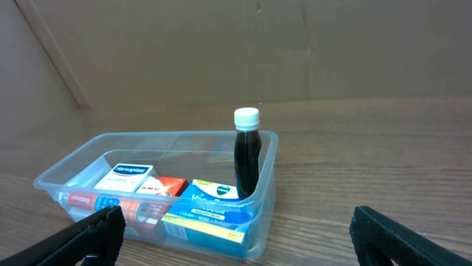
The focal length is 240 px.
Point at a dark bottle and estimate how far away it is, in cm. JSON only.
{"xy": [248, 144], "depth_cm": 28.4}
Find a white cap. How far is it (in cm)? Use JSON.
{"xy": [246, 114], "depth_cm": 27.8}
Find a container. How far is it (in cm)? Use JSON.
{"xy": [190, 155], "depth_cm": 38.1}
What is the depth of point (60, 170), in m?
0.350
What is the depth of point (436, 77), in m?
0.492
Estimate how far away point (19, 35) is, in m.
0.808
